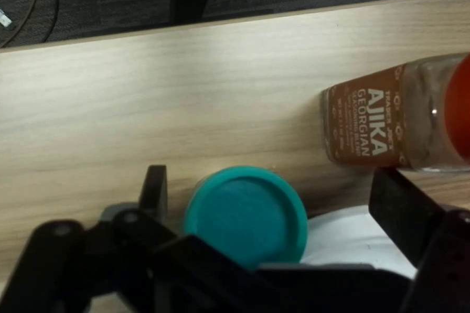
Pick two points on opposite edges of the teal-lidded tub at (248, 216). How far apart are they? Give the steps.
Actual size ≈ 5.0 cm
Opposite edges: (199, 186), (306, 246)
Size in pixels = √((306 − 199)² + (246 − 186)²) = 123 px
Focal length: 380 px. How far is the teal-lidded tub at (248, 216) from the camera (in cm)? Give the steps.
Depth = focal length × actual size / size in pixels = 380 × 5.0 / 123 = 15.4 cm
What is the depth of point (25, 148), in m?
0.199
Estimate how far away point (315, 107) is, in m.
0.215
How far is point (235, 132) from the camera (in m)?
0.210
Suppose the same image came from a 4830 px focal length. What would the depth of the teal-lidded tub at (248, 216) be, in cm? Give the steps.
Depth = focal length × actual size / size in pixels = 4830 × 5.0 / 123 = 196.3 cm
